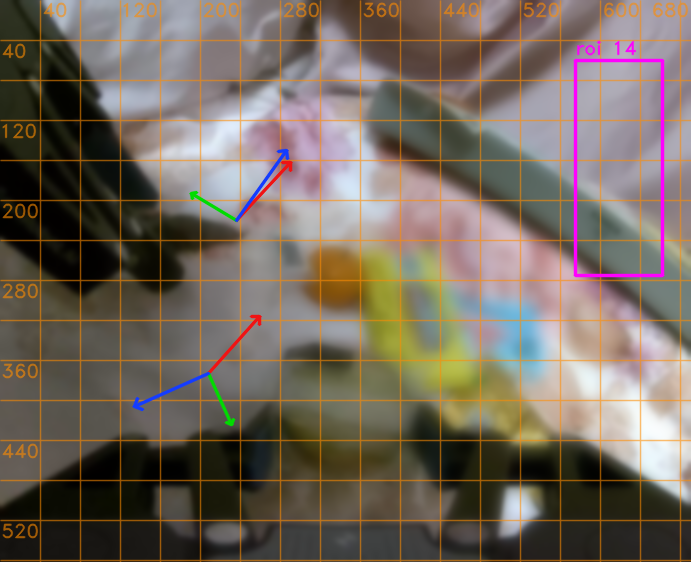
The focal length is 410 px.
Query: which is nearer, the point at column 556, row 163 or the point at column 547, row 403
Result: The point at column 547, row 403.
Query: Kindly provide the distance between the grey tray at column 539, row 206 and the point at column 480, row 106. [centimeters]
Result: 32.2 cm.
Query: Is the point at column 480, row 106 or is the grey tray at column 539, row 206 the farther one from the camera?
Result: The point at column 480, row 106.
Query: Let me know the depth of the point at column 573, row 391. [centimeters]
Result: 24.0 cm.
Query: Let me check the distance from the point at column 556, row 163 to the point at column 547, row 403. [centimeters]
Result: 39.9 cm.
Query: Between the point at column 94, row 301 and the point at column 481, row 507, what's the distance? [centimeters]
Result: 18.6 cm.
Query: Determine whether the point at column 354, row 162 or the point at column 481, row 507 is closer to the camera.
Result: The point at column 481, row 507.
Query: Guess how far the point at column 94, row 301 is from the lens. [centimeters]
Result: 17.2 cm.
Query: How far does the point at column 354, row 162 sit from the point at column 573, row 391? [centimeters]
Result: 23.2 cm.
